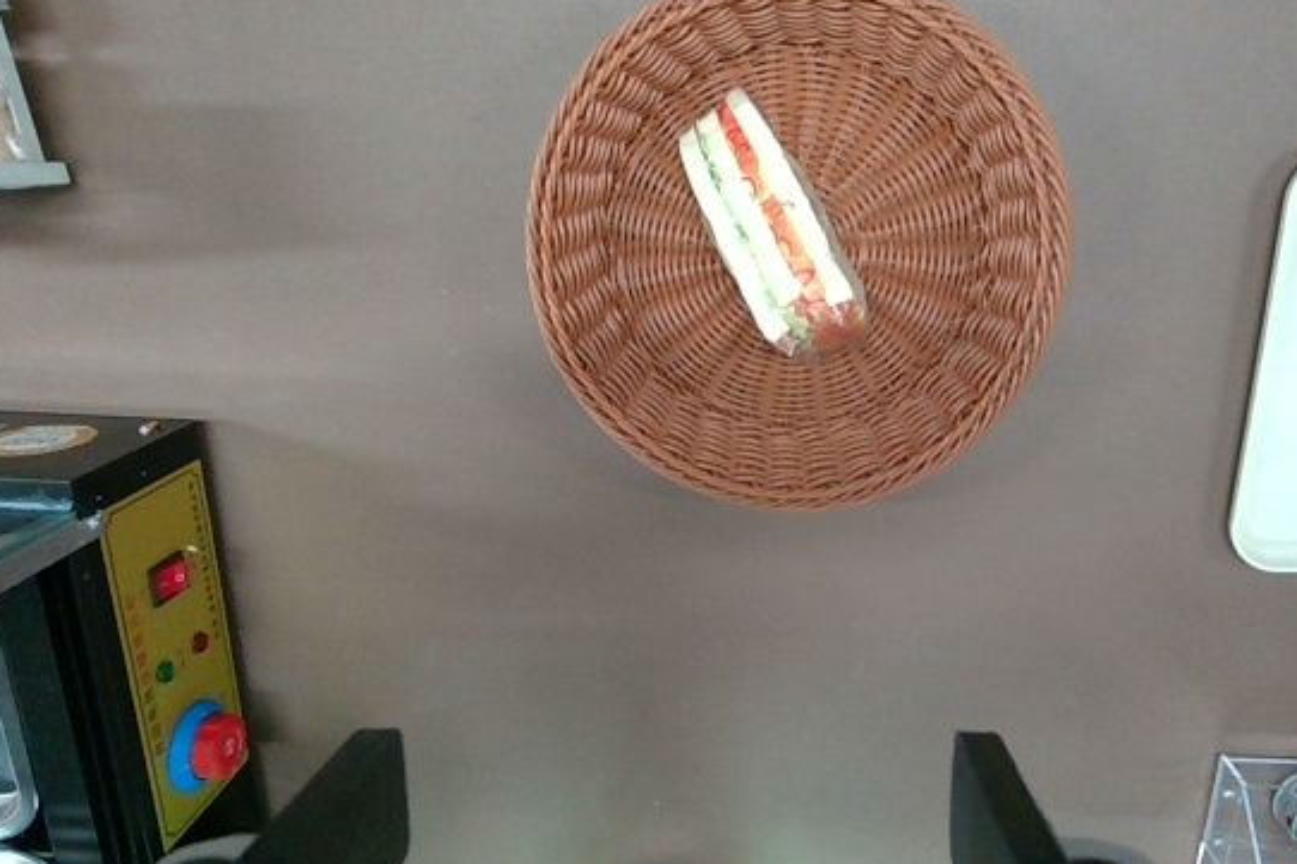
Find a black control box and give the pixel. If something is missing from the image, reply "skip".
(128, 654)
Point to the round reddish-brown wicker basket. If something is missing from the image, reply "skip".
(941, 341)
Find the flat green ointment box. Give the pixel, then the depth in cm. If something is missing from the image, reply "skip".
skip
